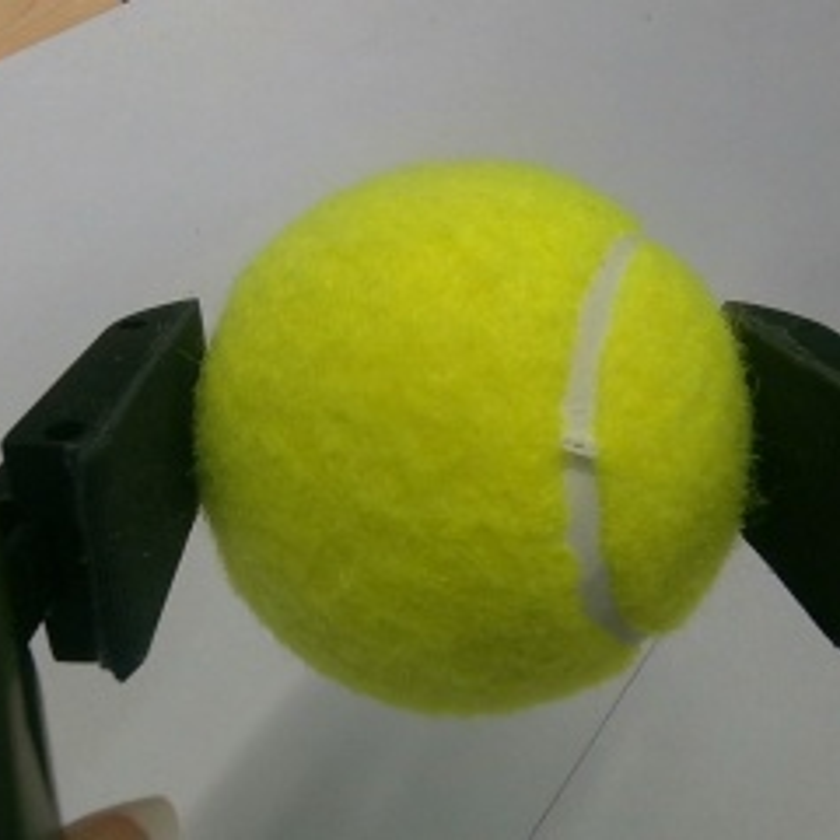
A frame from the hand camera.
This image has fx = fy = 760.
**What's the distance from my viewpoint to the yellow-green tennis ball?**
77 mm

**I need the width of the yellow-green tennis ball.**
67 mm

